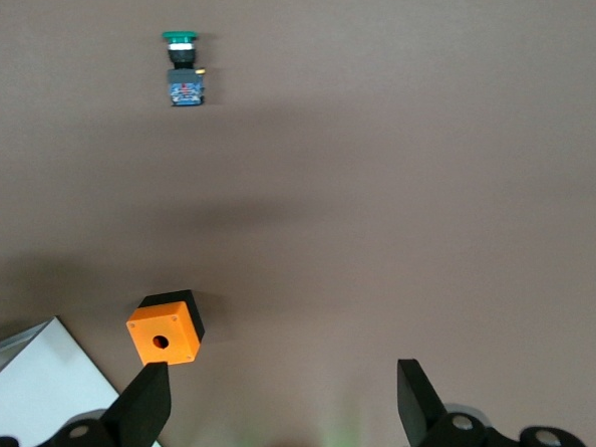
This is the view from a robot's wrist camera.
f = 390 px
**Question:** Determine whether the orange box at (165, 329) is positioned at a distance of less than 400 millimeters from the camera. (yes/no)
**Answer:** no

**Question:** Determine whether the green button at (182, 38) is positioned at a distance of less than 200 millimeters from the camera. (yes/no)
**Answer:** no

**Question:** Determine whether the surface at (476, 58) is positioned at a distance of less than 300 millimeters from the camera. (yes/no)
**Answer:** no

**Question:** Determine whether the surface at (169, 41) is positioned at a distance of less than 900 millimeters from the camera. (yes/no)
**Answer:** yes

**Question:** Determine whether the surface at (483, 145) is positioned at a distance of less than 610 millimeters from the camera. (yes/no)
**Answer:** yes

